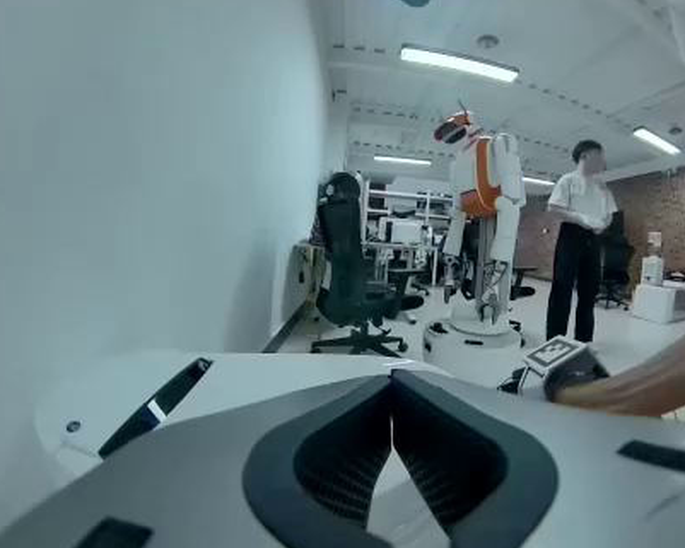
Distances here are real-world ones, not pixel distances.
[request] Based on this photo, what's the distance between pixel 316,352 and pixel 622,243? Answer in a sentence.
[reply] The Euclidean distance from pixel 316,352 to pixel 622,243 measures 4.6 meters.
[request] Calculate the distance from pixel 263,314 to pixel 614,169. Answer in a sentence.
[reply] The vector from pixel 263,314 to pixel 614,169 has a length of 5.7 meters.
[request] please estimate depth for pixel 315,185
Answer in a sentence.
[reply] From where the picture was taken, pixel 315,185 is about 2.7 meters away.
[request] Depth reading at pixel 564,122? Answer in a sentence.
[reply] Seen from the camera, pixel 564,122 lies at a depth of 2.6 meters.
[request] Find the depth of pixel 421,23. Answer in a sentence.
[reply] From where the picture was taken, pixel 421,23 is about 1.7 meters away.
